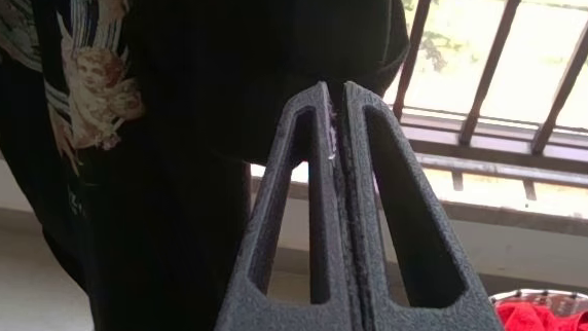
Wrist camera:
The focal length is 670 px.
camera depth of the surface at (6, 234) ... 51.9 in
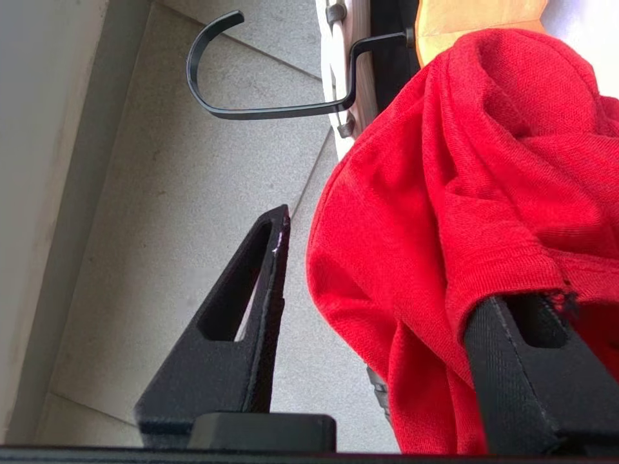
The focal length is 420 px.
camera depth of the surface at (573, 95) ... 4.6 in
